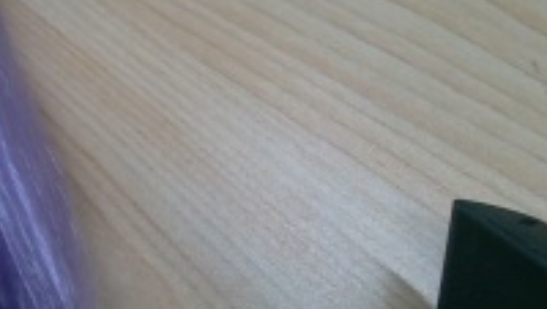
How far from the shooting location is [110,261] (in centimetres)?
10.2

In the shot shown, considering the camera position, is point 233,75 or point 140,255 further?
point 233,75

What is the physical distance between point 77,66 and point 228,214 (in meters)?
0.048

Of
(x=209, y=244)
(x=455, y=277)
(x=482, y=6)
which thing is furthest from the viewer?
(x=482, y=6)

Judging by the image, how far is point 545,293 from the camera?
7.2 centimetres

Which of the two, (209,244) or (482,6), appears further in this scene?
(482,6)

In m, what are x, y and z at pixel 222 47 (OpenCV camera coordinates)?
(-0.012, -0.024, 0.135)

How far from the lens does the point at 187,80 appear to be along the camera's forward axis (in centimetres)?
12.8

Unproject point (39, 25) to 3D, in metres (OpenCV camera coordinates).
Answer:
(-0.053, -0.030, 0.131)

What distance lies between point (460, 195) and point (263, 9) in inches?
2.37

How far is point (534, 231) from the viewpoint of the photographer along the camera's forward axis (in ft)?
0.265

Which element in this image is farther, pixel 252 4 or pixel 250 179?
pixel 252 4

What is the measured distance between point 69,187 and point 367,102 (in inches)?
2.54

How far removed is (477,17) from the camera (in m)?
0.151

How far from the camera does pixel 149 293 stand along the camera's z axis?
0.100 metres

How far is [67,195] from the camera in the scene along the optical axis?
101 mm

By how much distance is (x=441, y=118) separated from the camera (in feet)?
0.434

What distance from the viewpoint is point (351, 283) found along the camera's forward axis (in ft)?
0.354

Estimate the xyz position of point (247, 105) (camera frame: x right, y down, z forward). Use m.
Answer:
(-0.006, -0.010, 0.127)

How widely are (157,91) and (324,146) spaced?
0.036 metres

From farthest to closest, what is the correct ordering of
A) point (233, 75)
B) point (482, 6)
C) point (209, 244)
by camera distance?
1. point (482, 6)
2. point (233, 75)
3. point (209, 244)
